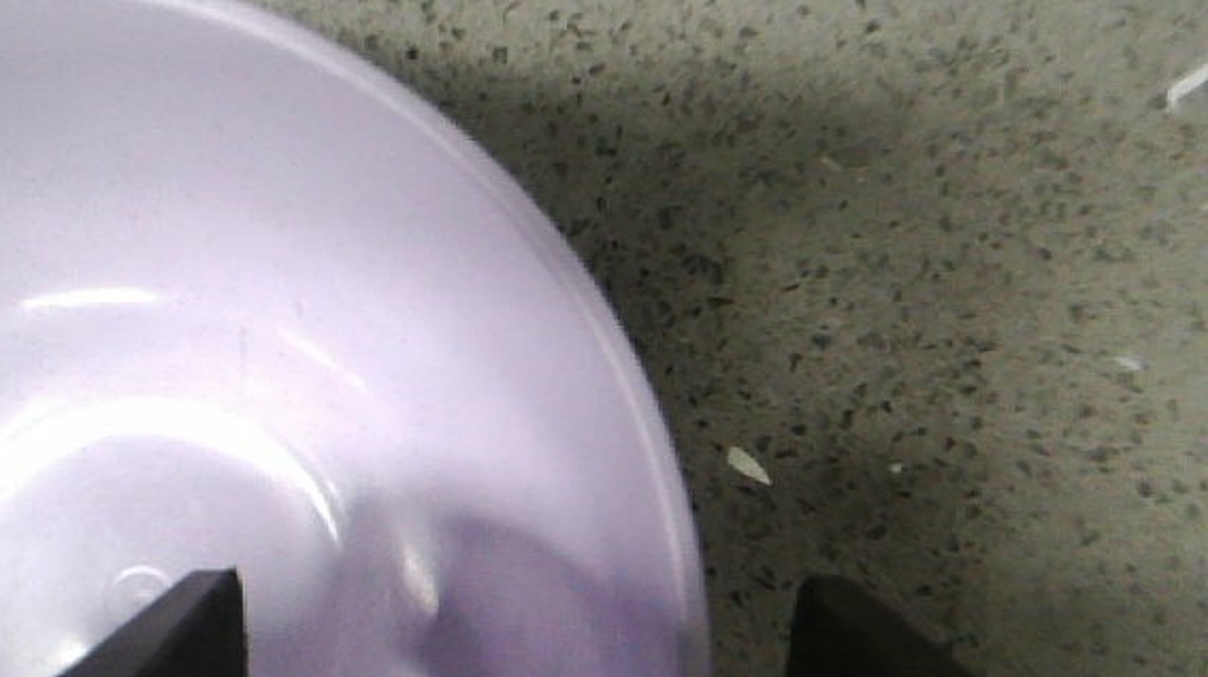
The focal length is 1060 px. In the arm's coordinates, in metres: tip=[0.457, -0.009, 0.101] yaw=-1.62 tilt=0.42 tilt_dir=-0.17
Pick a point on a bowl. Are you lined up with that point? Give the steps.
Bowl: at (167, 337)
Going straight down, the gripper lands at: (518, 628)
Gap right in the image ≈ -0.049 m
Gap up in the image ≈ 0.038 m
Image right, in the arm's axes = (cos(yaw), sin(yaw)) = (cos(-1.62), sin(-1.62)) = (-0.049, -0.999)
Image up, in the arm's axes = (-sin(yaw), cos(yaw)) = (0.999, -0.049)
Move = gap right * image right + gap up * image up = -0.049 * (-0.049, -0.999) + 0.038 * (0.999, -0.049) = (0.040, 0.047) m
Target = tip + move = (0.457, -0.009) + (0.040, 0.047) = (0.497, 0.038) m
Length of the move = sqrt(0.040^2 + 0.047^2) = 0.062 m
Lined up (within 0.02 m)? 0.062 >= 0.02, so no
